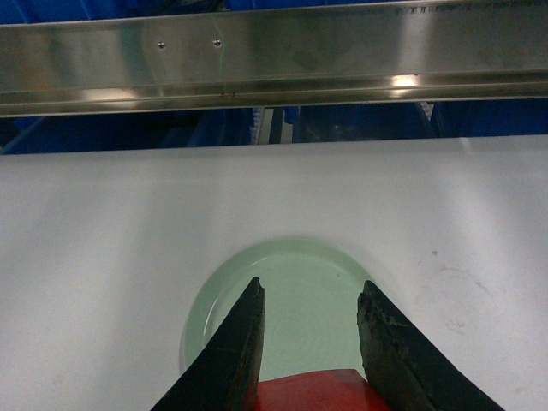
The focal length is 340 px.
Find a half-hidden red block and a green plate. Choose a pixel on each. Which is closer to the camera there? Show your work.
Half-hidden red block: at (312, 391), depth ≈ 8.0 cm
Green plate: at (287, 283), depth ≈ 34.0 cm
Comparison: 8.0 < 34.0
Closer to the camera: half-hidden red block
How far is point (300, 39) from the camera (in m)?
0.325
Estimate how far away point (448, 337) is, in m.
0.302
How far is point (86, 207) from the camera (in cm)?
43.0
